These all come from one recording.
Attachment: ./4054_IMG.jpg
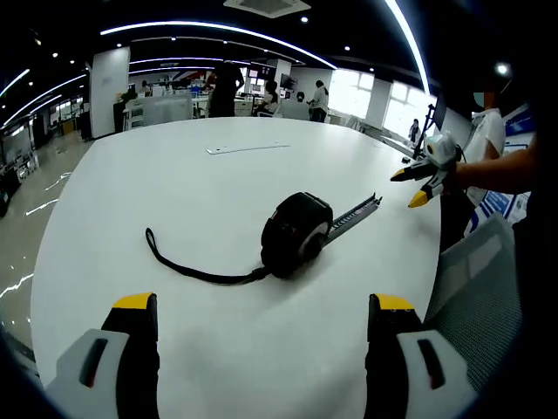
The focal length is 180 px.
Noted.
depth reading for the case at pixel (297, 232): 171 mm
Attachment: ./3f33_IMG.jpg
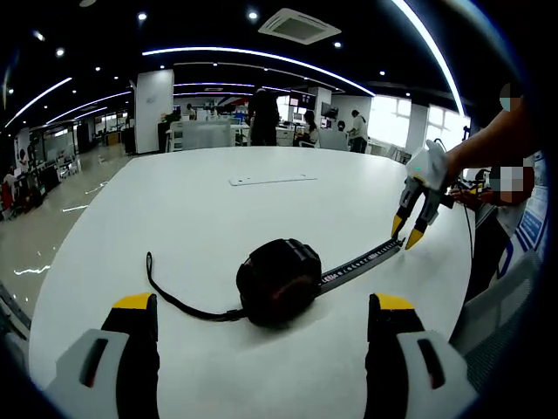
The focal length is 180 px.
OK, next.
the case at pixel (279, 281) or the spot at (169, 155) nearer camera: the case at pixel (279, 281)
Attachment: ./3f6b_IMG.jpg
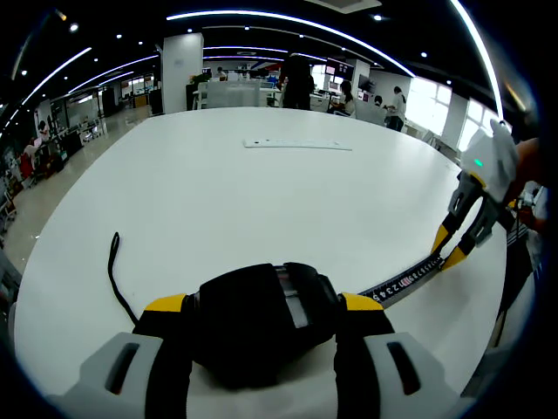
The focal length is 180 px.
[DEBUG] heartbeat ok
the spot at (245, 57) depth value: 4616 mm
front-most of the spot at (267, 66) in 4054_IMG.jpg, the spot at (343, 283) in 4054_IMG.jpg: the spot at (343, 283) in 4054_IMG.jpg
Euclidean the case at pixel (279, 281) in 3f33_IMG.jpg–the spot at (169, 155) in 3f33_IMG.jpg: 915 mm
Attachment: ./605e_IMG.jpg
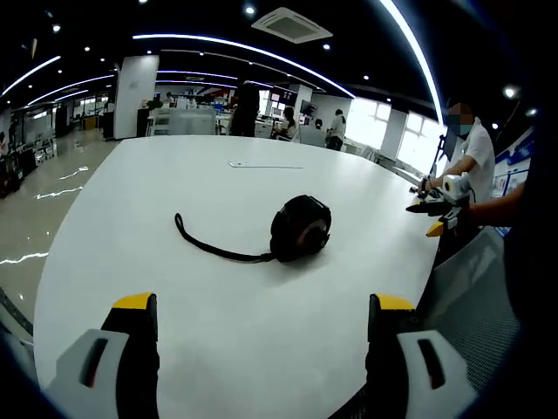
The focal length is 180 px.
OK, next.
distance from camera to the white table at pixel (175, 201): 322 mm
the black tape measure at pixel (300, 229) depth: 224 mm
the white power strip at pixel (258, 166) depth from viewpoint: 614 mm
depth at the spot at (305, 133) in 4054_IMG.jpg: 901 mm
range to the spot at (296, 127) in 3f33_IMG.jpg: 3482 mm
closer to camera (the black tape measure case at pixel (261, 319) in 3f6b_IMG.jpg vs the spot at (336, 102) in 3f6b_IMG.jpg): the black tape measure case at pixel (261, 319) in 3f6b_IMG.jpg
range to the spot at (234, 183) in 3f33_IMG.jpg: 508 mm
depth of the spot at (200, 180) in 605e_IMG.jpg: 429 mm
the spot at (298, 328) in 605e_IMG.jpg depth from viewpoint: 165 mm
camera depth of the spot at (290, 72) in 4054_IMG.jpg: 5943 mm
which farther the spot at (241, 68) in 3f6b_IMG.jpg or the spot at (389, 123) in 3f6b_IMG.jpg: the spot at (241, 68) in 3f6b_IMG.jpg
